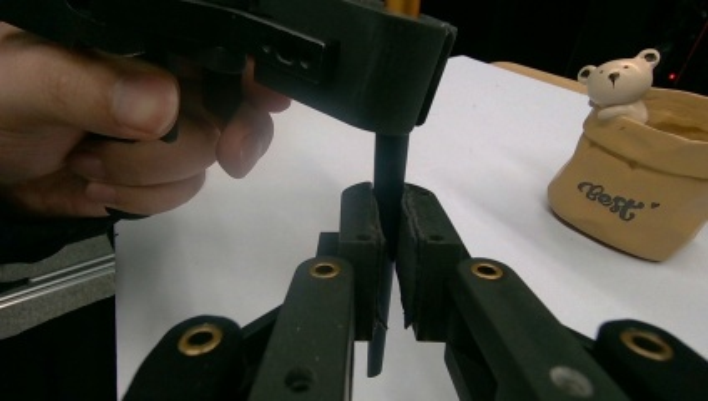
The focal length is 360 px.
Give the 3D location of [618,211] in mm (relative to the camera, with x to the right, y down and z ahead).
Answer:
(149, 6, 202)

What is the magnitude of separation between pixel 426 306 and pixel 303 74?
5.7cm

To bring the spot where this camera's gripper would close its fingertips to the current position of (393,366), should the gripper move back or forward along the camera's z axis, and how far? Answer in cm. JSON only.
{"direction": "forward", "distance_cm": 5.1}

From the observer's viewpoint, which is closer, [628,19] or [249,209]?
[249,209]

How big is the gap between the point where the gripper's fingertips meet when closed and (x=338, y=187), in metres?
0.171

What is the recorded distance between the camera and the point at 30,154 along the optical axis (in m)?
0.120

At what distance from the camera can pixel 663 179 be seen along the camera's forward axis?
182 millimetres

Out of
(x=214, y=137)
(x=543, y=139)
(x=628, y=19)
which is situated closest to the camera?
(x=214, y=137)

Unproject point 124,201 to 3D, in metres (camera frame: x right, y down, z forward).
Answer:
(-0.089, 0.000, 0.141)

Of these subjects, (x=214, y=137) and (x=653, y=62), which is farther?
(x=653, y=62)

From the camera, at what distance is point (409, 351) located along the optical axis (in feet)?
0.554

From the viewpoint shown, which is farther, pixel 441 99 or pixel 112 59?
pixel 441 99

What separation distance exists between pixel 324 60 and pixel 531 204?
0.748ft

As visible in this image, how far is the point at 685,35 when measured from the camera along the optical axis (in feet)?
4.851

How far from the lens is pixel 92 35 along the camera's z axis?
8.1cm

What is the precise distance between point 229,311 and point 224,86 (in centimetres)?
12.1

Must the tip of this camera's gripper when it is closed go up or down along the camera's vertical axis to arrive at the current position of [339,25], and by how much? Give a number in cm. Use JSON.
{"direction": "up", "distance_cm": 4.2}

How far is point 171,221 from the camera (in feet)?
0.832

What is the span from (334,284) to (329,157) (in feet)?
0.848

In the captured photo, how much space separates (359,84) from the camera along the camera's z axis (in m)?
0.075

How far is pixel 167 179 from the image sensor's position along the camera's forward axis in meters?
0.140

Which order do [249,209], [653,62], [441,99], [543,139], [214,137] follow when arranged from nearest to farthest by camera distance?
1. [214,137]
2. [653,62]
3. [249,209]
4. [543,139]
5. [441,99]

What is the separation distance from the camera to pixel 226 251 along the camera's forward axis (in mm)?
227

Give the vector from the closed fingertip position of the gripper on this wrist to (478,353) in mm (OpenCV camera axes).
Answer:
(14, 22, -46)

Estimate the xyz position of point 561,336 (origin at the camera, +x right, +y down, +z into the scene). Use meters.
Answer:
(0.031, 0.020, 0.054)

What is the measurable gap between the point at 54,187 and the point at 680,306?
292 millimetres

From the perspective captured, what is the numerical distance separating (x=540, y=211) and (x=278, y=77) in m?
0.226
